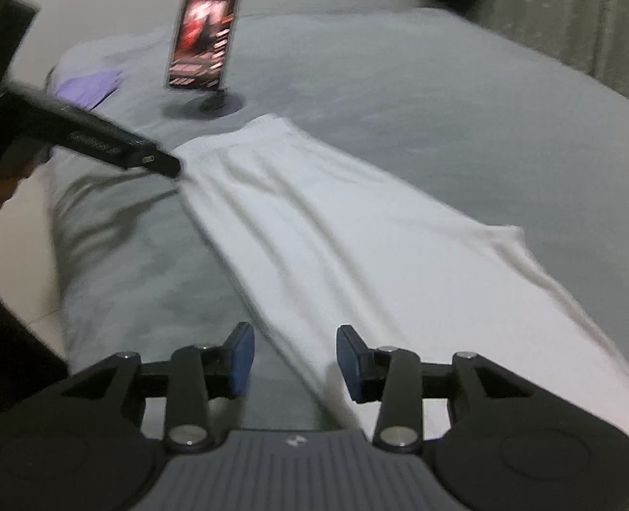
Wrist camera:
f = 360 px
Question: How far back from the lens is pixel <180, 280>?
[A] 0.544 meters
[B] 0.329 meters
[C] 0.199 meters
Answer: C

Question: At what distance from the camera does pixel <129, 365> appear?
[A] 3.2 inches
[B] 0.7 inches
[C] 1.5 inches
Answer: A

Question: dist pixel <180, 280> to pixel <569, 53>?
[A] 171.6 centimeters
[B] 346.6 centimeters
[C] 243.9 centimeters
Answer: C

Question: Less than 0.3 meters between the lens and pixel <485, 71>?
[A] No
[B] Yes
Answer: A

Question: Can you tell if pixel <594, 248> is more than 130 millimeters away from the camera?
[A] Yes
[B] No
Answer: A

